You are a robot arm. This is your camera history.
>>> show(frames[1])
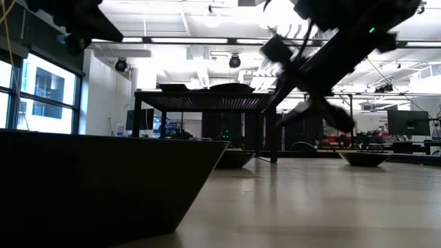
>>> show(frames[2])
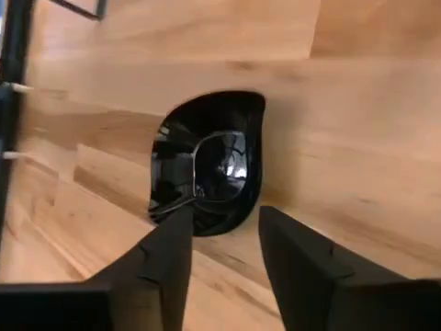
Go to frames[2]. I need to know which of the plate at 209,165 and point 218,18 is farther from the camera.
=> point 218,18
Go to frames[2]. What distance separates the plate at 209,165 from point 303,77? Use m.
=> 0.072
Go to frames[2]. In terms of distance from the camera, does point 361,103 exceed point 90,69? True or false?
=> false
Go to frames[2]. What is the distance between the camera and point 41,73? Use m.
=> 0.414
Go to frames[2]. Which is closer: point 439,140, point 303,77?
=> point 439,140
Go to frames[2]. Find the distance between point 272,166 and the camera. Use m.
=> 0.177
